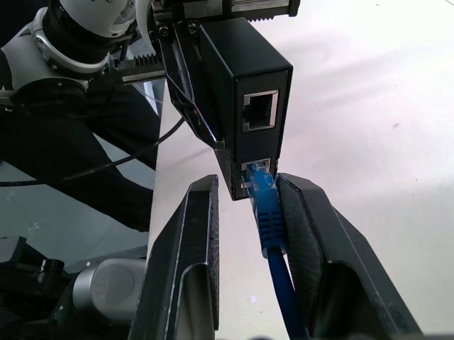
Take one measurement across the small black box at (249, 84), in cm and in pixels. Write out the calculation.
True size ≈ 5.4 cm
Edges: (240, 17), (261, 161)
Size in pixels = √((261 - 240)² + (161 - 17)²) = 146 px
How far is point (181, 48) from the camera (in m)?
0.109
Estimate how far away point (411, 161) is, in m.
0.217
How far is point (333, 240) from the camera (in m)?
0.062
